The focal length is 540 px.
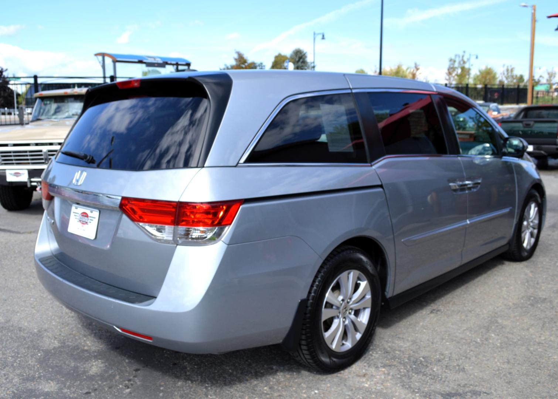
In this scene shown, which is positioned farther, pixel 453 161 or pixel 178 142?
pixel 453 161

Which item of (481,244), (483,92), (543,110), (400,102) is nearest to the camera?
(400,102)

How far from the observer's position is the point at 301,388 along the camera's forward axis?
2.99 m

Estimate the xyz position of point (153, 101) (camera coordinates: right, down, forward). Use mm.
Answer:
(-679, -533, 2941)

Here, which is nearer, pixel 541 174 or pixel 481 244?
pixel 481 244

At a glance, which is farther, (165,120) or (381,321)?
(381,321)

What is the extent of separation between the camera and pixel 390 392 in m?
2.95

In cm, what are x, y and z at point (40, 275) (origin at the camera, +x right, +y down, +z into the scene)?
(-144, 46, 327)

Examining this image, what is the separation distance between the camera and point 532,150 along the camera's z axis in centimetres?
1348

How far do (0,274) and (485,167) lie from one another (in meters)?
4.43

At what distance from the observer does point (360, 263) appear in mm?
3184

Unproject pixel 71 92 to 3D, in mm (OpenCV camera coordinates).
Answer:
(-3551, -1834, 9281)

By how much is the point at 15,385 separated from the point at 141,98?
1.74 metres

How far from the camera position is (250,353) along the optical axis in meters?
3.44

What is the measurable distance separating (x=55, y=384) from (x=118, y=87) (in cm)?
173

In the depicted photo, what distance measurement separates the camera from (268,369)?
322 cm

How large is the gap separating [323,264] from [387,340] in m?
1.05

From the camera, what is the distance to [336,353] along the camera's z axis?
10.2ft

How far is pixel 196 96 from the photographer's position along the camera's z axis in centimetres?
276

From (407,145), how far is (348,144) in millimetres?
656

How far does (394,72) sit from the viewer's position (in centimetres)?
5134

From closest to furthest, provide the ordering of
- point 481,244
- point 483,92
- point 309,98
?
point 309,98
point 481,244
point 483,92

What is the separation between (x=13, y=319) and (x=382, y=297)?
2.66m
